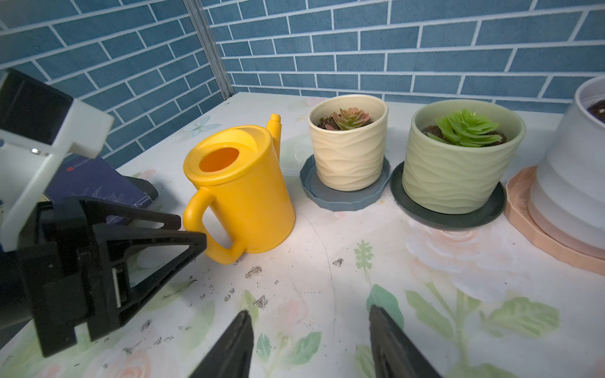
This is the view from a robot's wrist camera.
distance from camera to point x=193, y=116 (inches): 28.4
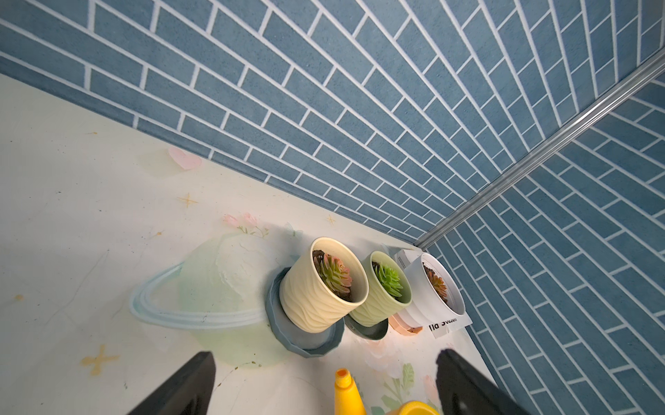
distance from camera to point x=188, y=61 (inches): 14.5
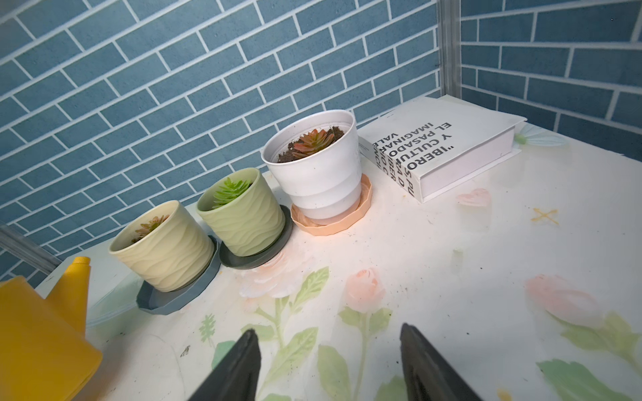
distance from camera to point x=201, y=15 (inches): 17.6
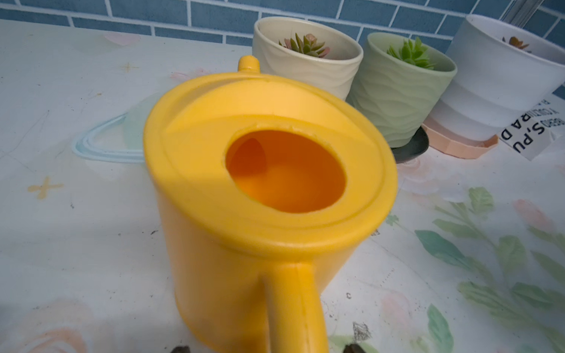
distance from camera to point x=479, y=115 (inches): 12.9
